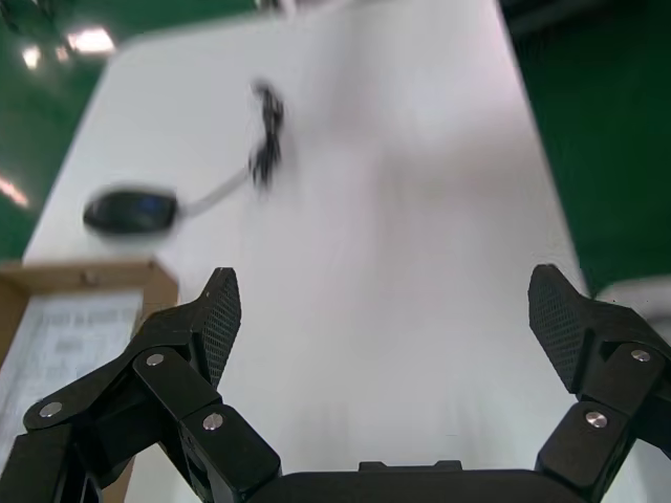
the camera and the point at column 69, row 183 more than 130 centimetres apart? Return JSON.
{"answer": false}
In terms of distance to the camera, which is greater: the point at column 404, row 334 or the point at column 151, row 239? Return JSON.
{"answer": "point at column 151, row 239"}
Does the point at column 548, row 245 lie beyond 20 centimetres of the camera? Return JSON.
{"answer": true}
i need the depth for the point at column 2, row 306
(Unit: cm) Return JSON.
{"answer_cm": 48.1}
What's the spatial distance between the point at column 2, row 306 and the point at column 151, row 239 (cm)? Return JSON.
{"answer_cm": 16.0}
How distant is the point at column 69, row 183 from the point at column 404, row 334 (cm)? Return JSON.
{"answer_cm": 47.8}
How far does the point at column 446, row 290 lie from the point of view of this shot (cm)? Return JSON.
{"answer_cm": 39.9}
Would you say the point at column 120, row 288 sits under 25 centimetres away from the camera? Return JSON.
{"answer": false}
